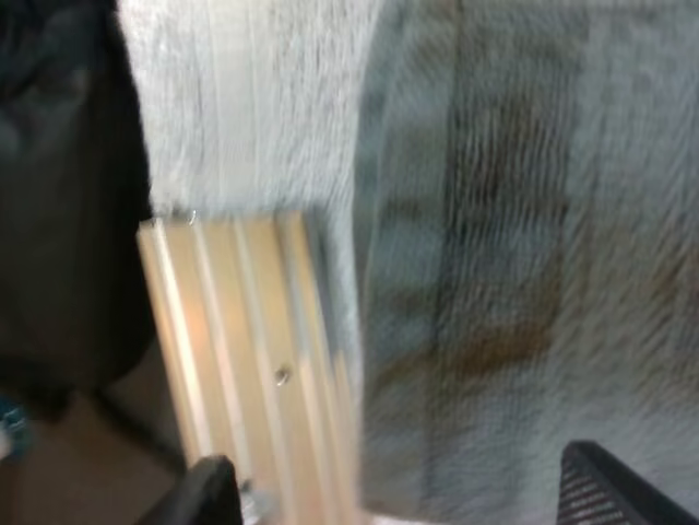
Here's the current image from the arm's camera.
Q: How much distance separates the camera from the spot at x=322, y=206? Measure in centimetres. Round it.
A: 27 centimetres
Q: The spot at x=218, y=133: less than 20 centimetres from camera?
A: no
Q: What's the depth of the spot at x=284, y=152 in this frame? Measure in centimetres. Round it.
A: 27 centimetres
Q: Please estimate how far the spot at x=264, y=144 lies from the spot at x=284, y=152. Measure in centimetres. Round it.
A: 1 centimetre
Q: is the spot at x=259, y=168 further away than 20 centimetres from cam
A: yes
